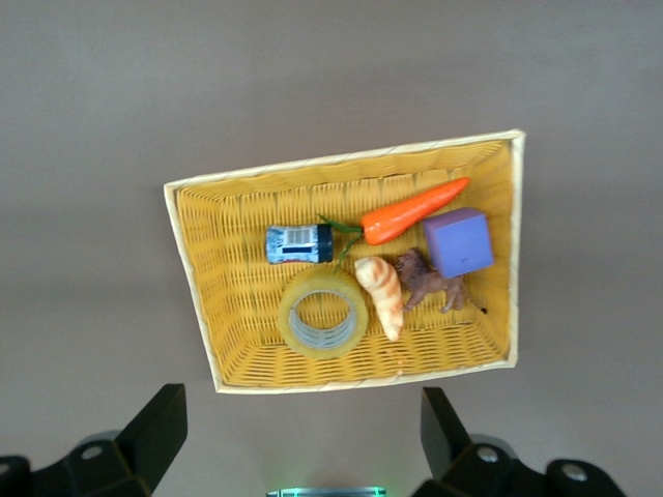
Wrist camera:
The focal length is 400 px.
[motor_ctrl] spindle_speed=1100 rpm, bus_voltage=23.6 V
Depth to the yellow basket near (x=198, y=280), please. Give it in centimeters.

47.7 cm

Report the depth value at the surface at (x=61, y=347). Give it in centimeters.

55.8 cm

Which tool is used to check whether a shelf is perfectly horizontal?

A spirit level

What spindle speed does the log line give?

1100 rpm

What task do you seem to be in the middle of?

I seem to be getting ready to pick something out of a container of small objects, or to place something in it.

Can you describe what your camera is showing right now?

A wicker basket on a grey surface holds a toy carrot, a roll of tape, a purple block, a toy animal, a small blue and black cylinder and a striped croissant-like item, with gripper fingers at the bottom edge.

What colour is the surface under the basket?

Grey

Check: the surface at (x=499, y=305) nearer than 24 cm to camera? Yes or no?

No

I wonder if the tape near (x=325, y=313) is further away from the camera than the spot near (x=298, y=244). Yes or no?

Yes

